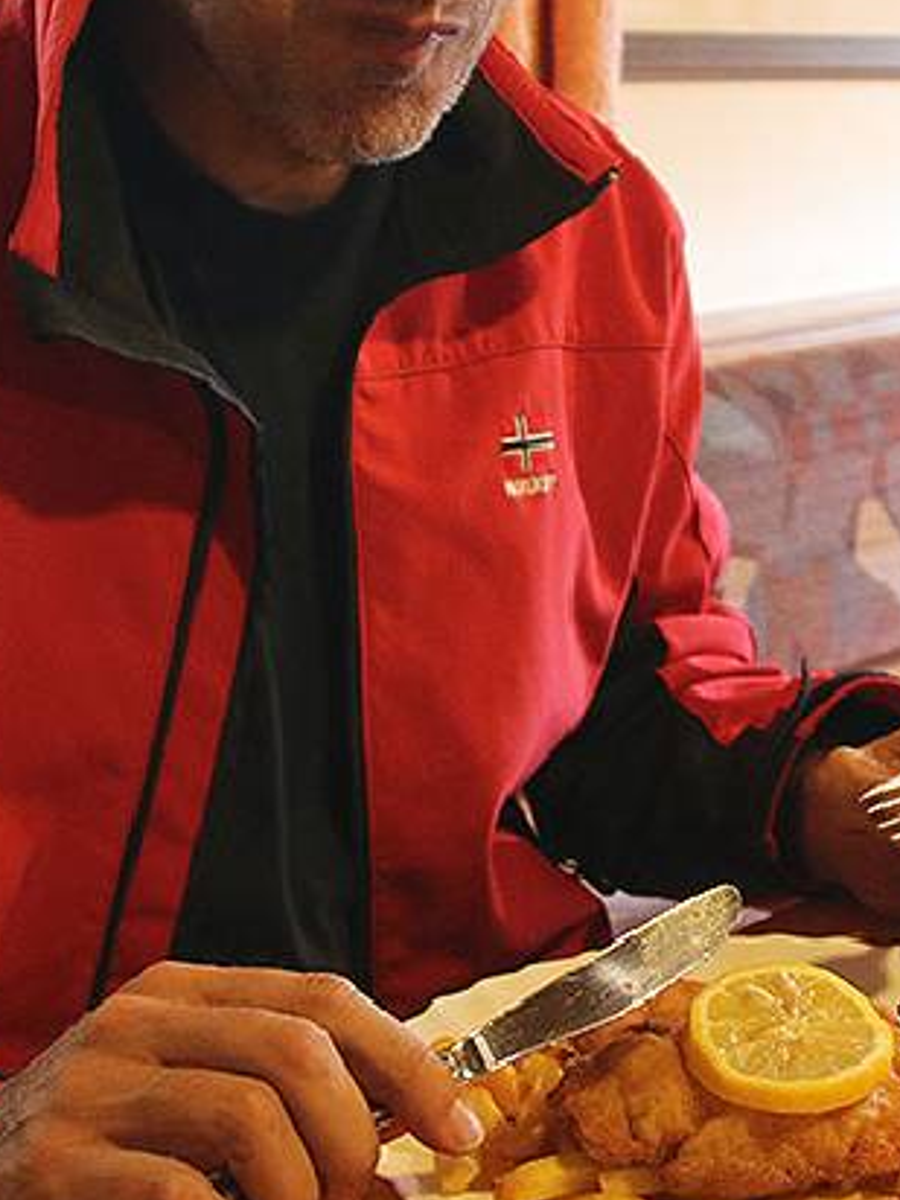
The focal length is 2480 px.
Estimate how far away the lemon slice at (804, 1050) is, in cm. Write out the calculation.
Endpoints: (685, 1037), (897, 1037)
Actual size: about 8.1 cm
Size in the image = 897 - 685 = 212 px
Distance = focal length * actual size / size in the image = 2480 * 8.1 / 212 = 94.8 cm
